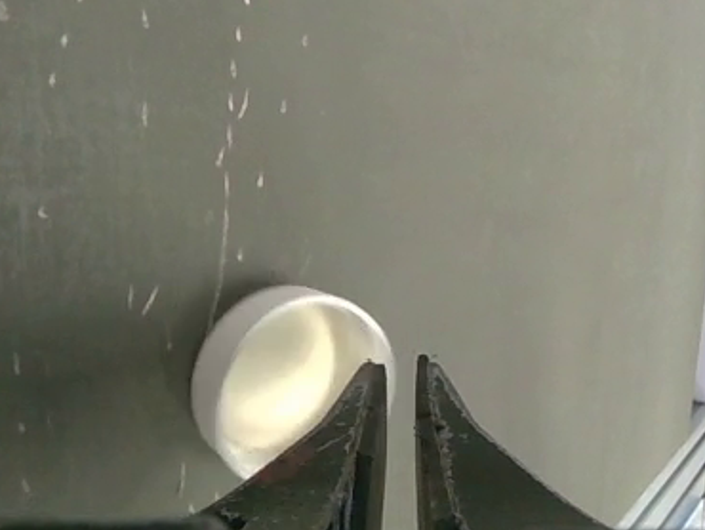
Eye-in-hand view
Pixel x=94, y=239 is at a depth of 128 mm.
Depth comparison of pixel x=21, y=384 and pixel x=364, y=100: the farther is pixel x=364, y=100.
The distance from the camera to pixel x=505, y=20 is 219 mm.
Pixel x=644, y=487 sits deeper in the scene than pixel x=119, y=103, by 293 mm.
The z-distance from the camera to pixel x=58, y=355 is 126 mm.
